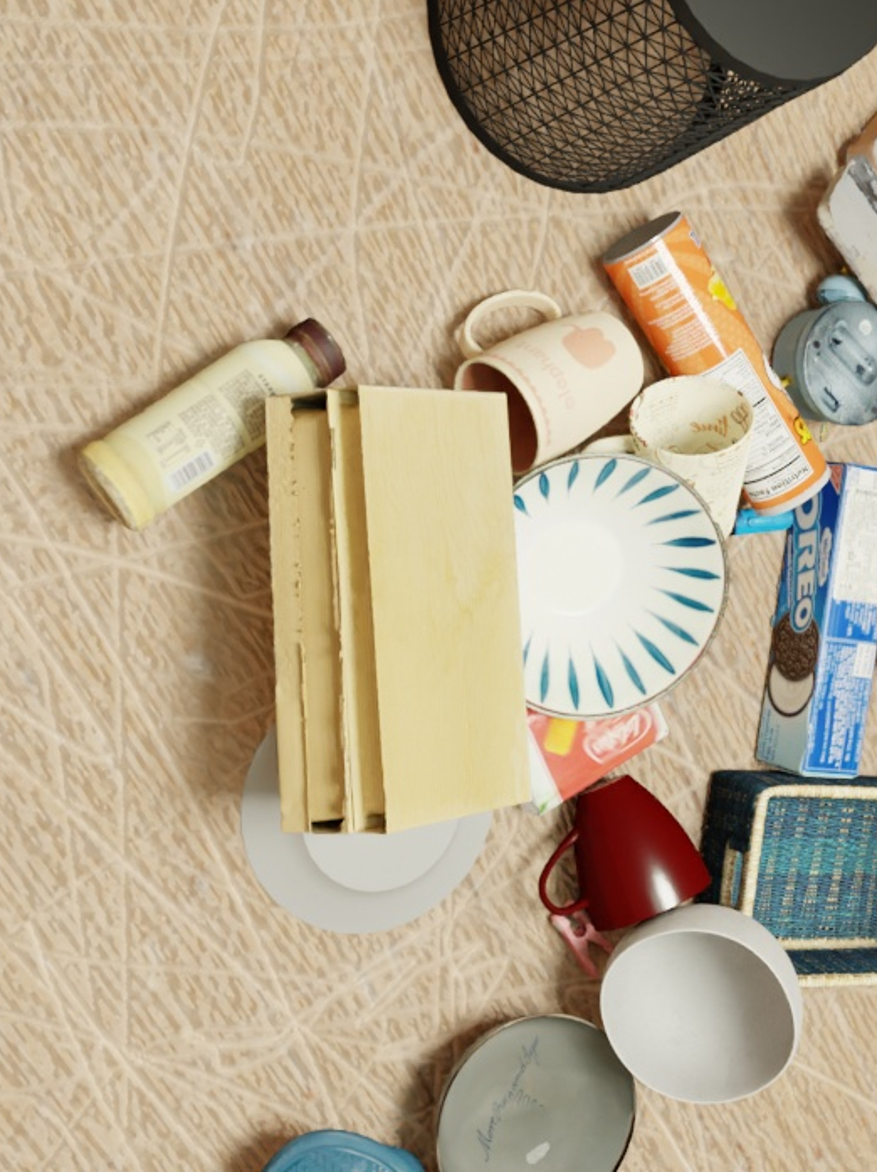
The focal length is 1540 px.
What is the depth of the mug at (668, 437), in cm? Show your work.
Edge pixels: (586, 446), (731, 534)
Actual span ≈ 11.3 cm
Span in the image = √((731 - 586)² + (534 - 446)²) = 170 px
Distance = focal length × actual span / span in the image = 1540 × 11.3 / 170 = 102.4 cm
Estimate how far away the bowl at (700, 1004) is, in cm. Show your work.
Edge pixels: (599, 1004), (802, 1004)
Actual span ≈ 13.6 cm
Span in the image = 802 - 599 = 203 px
Distance = focal length × actual span / span in the image = 1540 × 13.6 / 203 = 103.2 cm
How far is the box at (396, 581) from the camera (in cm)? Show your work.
Edge pixels: (379, 385), (402, 830)
Actual span ≈ 25.9 cm
Span in the image = √((402 - 379)² + (830 - 385)²) = 446 px
Distance = focal length × actual span / span in the image = 1540 × 25.9 / 446 = 89.4 cm
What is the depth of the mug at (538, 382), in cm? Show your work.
Edge pixels: (511, 459), (646, 364)
Actual span ≈ 10.6 cm
Span in the image = √((646 - 511)² + (459 - 364)²) = 165 px
Distance = focal length × actual span / span in the image = 1540 × 10.6 / 165 = 98.9 cm
